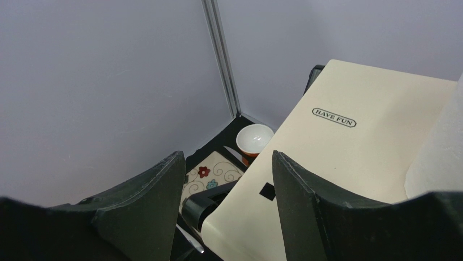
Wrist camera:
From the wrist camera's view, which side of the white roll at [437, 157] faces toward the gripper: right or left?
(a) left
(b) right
(a) left
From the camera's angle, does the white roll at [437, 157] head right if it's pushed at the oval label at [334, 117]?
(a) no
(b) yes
(a) no
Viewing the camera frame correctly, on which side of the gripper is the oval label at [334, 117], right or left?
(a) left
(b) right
(b) right
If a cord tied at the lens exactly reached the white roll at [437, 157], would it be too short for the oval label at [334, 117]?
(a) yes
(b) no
(a) yes
